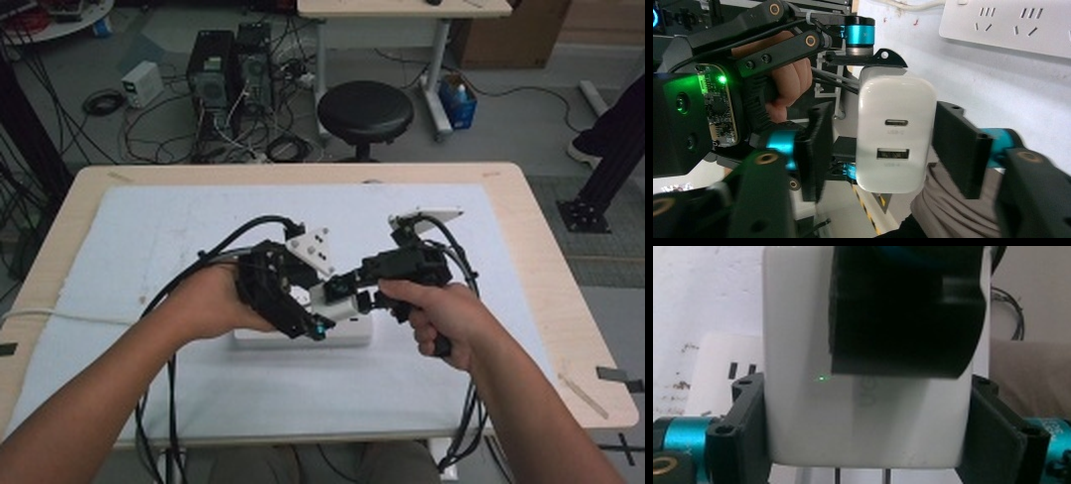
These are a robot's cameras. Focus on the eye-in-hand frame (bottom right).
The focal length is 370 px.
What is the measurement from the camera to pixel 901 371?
0.080 m

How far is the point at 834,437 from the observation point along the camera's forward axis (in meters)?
0.094

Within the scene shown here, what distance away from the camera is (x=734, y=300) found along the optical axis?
0.305m

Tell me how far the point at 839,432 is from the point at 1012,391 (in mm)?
371

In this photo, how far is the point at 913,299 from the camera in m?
0.073

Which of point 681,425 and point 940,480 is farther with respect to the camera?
point 940,480

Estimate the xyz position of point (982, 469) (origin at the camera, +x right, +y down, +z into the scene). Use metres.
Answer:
(0.030, 0.026, 0.091)

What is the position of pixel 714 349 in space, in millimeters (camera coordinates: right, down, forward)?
(-107, -11, 256)

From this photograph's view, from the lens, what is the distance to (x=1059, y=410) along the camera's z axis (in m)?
0.409

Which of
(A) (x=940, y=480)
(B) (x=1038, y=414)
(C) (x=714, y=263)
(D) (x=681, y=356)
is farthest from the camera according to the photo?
(B) (x=1038, y=414)

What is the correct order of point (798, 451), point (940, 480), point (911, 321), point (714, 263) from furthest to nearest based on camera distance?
point (714, 263) → point (940, 480) → point (798, 451) → point (911, 321)

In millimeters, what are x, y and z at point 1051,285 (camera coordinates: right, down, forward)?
(539, -223, 1120)

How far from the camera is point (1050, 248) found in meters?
1.166

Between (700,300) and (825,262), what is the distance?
0.253 metres

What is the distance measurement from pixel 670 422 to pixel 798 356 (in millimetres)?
35

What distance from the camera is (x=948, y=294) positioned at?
7.3 centimetres

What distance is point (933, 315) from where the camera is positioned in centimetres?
7.4

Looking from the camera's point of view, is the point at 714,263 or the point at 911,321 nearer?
the point at 911,321

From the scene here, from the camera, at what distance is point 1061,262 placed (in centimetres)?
115.0

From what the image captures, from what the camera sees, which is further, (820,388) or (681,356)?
(681,356)

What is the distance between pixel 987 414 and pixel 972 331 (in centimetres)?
2.5

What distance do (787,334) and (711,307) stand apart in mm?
241

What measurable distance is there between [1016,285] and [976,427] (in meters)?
1.134
